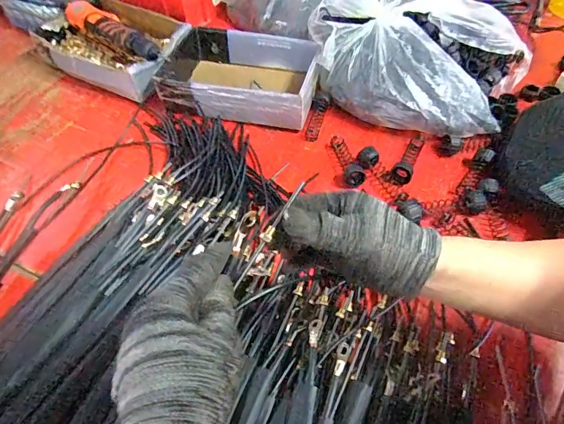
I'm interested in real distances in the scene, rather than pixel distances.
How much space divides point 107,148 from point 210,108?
172 millimetres

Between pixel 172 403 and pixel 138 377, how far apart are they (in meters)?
0.024

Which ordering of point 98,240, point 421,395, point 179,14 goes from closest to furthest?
point 421,395 < point 98,240 < point 179,14

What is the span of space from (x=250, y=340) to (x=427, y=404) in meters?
0.194

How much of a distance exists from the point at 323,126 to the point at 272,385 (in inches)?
16.33

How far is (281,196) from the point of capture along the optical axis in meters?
0.576

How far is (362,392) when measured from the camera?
419 millimetres

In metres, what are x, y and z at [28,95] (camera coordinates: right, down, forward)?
(-0.449, -0.208, 0.747)

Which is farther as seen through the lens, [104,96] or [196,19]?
[196,19]

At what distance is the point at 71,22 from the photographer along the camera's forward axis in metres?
0.779

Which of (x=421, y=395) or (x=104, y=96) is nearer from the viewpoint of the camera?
(x=421, y=395)

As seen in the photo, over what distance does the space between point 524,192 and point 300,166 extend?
31.7cm

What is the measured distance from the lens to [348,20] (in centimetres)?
67.6

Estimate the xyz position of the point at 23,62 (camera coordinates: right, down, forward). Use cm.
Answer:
(-49.1, -28.6, 80.1)

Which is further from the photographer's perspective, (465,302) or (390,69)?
(390,69)

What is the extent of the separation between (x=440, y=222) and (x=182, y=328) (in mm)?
428

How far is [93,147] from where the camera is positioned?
66.3cm

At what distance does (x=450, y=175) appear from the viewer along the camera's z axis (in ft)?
1.960

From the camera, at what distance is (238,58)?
0.769m

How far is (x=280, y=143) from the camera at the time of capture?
659mm

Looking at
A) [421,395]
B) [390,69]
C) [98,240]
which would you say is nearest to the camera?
[421,395]

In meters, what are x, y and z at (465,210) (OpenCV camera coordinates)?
(0.256, -0.003, 0.552)

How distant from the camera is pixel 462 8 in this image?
0.694m
